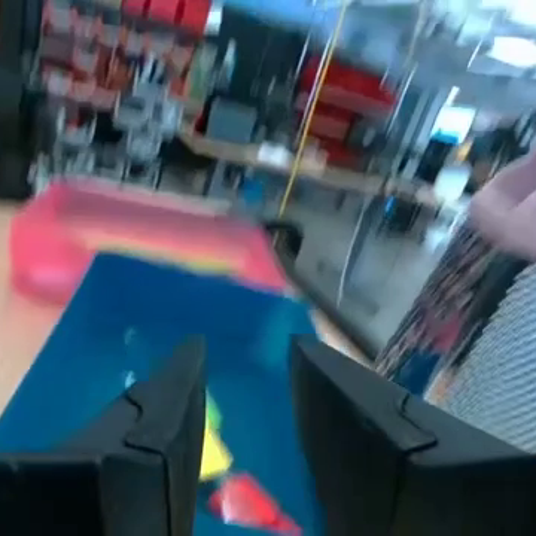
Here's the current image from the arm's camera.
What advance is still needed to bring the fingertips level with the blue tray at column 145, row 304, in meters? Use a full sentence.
Along the gripper's pointing direction, the blue tray at column 145, row 304 lies ahead of the fingertips by 0.295 meters.
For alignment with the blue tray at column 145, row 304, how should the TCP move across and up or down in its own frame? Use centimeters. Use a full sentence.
Aligning the claw with the blue tray at column 145, row 304 in the tool frame takes 5.8 centimeters left and 12.3 centimeters down.
